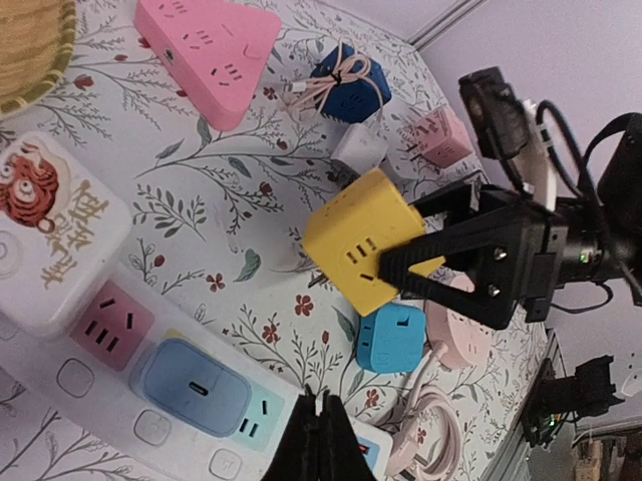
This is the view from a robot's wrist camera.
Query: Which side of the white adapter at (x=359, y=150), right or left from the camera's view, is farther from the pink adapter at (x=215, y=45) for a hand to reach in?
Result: right
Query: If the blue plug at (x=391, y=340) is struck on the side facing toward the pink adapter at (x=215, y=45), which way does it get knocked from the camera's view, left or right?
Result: right
